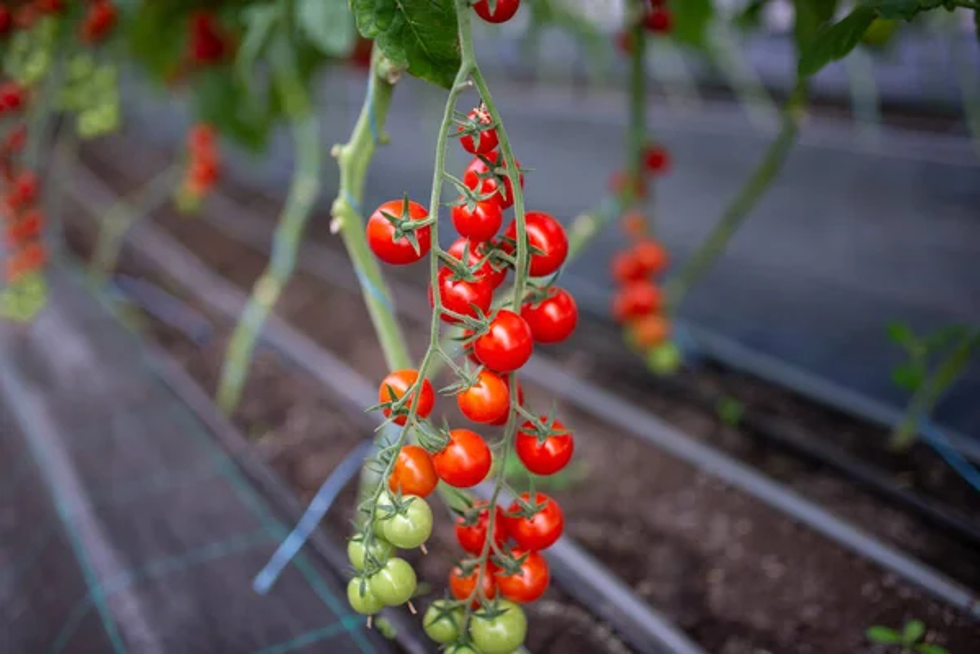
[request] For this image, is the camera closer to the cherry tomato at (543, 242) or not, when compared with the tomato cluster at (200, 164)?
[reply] Yes.
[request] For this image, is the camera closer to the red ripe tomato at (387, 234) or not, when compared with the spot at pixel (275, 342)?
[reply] Yes.
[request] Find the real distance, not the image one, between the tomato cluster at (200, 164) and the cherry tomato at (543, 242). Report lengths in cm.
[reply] Around 93.1cm.
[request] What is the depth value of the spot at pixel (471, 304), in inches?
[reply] Around 18.4in.
